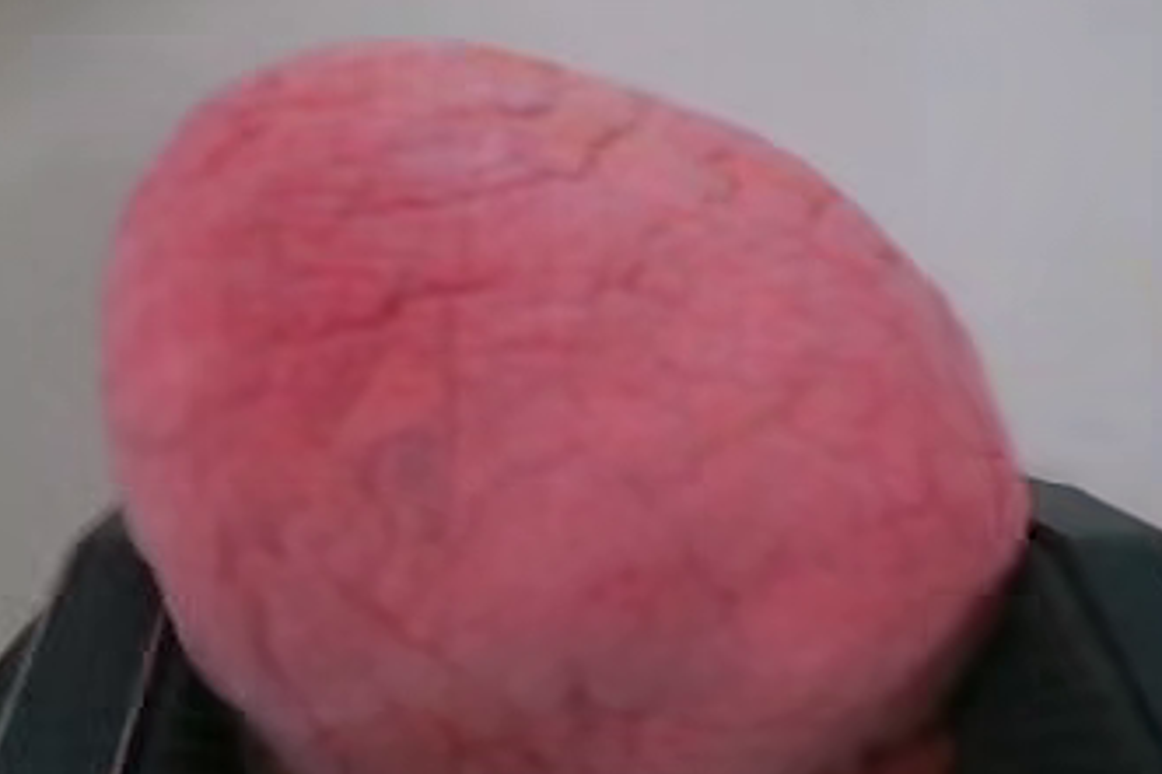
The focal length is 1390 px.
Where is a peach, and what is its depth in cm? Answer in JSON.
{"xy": [551, 464], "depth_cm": 6.4}
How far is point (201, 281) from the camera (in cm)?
6.9
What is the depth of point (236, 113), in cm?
7.7
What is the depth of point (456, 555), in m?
0.063
